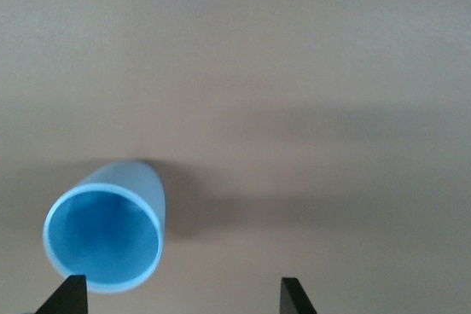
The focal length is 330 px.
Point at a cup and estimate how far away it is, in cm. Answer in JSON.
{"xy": [105, 226], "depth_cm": 29.1}
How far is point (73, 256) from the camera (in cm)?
24.3
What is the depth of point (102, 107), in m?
0.29
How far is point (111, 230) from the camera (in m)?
0.29
